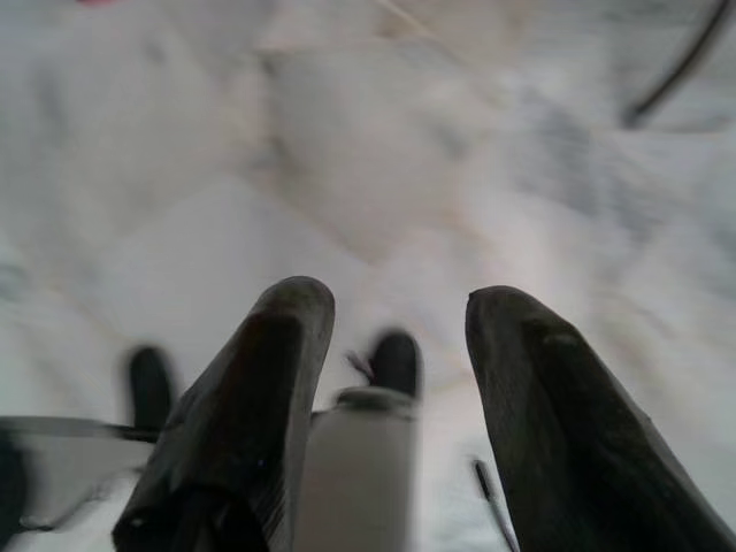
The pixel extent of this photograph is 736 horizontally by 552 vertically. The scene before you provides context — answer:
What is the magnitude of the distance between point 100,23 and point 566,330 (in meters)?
1.06

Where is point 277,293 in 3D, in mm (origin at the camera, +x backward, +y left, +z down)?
(-84, 16, 4)

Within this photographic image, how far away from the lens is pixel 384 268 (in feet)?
2.11

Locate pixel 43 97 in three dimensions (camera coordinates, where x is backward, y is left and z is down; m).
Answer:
(-0.864, 0.604, -0.328)

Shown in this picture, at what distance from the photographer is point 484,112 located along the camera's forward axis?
64.9 centimetres

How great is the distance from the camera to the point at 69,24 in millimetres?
870

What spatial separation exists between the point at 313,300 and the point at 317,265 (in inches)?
22.48

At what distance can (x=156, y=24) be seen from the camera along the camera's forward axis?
2.785 ft

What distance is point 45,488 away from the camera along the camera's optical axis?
36.1cm

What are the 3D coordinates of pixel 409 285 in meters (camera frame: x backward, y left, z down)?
(-0.641, -0.060, 0.019)

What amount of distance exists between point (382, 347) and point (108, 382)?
39.0 centimetres

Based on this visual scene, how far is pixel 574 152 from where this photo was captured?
2.104 feet

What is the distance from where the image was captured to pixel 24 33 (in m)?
0.87

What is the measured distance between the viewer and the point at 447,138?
64.9 cm

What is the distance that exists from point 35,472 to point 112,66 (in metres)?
0.77

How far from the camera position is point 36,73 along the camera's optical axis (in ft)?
2.85
